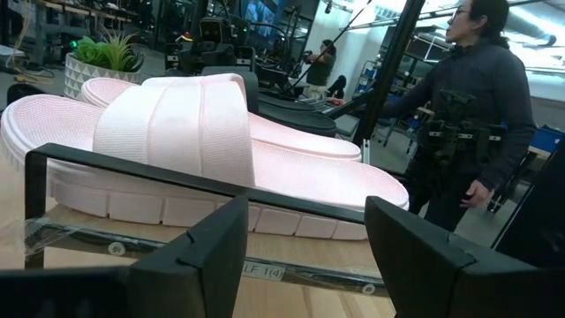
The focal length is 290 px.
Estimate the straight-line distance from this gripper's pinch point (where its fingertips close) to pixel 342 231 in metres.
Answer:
0.076

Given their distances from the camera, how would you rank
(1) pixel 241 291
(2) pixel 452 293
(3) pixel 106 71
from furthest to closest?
(3) pixel 106 71 → (1) pixel 241 291 → (2) pixel 452 293

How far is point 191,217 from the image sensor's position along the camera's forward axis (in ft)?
0.494

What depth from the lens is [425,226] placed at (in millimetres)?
79

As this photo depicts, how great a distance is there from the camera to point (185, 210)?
149 millimetres

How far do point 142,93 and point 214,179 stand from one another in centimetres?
8.2

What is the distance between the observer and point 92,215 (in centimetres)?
14.4

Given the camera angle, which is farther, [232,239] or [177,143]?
[177,143]

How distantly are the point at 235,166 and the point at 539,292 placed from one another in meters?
0.128

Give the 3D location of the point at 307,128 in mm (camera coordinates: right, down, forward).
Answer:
(30, -43, 372)

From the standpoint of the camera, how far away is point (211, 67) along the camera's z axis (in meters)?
0.432

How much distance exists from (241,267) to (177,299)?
0.045m

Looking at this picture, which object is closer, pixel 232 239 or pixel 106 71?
pixel 232 239

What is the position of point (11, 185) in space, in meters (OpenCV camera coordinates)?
(-0.344, 0.030, 0.357)

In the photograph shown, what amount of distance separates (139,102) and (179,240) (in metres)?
0.125

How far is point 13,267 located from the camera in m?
0.259

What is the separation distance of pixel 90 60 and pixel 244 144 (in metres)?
0.559

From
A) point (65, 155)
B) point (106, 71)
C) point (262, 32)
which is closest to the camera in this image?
point (65, 155)

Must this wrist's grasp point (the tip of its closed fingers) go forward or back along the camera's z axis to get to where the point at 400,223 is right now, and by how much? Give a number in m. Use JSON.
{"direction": "back", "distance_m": 0.029}

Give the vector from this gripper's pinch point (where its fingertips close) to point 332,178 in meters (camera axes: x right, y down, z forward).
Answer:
(0.026, -0.006, 0.107)

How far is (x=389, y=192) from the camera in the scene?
21.4 cm

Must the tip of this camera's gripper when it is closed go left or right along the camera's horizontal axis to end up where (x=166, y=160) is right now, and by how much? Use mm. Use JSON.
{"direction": "left", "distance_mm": 70}

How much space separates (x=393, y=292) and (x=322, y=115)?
1.262 feet

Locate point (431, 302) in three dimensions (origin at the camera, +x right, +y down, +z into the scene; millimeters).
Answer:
(35, 34, 68)

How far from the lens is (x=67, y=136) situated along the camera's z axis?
0.160 meters

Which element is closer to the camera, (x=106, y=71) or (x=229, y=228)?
(x=229, y=228)

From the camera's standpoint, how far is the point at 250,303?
0.997 ft
